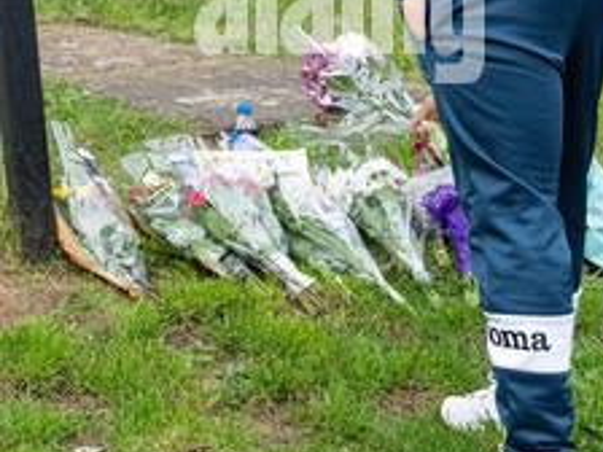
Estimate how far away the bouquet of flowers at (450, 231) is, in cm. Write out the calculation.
Edge pixels: (430, 190), (471, 272)
Real span ≈ 25.9 cm
Span in the image = √((471 - 430)² + (272 - 190)²) = 92 px
Focal length ≈ 1940 px
Distance from the camera = focal length × real span / span in the image = 1940 × 25.9 / 92 = 546.2 cm
